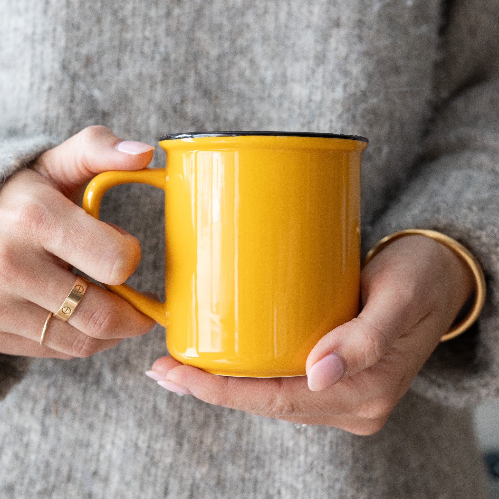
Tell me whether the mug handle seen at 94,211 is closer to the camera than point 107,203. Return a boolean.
True
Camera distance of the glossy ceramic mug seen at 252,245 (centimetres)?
27 centimetres
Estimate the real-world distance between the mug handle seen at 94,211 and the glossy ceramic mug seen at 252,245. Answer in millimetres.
68 millimetres
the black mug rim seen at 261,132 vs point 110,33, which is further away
Point 110,33
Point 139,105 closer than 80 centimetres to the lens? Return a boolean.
True
